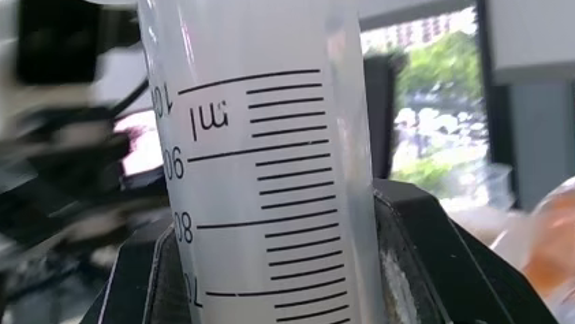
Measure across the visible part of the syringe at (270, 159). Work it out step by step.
True size ≈ 3.1 cm
Edges: (165, 170), (368, 149)
Size in pixels = √((368 - 165)² + (170 - 149)²) = 204 px
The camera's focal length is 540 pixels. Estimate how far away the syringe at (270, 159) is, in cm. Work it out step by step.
Depth = focal length · true size / size in pixels = 540 · 3.1 / 204 = 8.2 cm
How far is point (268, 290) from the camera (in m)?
0.077
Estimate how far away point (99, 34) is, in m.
0.219
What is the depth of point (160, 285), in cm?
7.7
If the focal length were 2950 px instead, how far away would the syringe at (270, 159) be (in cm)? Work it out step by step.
Depth = focal length · true size / size in pixels = 2950 · 3.1 / 204 = 44.8 cm
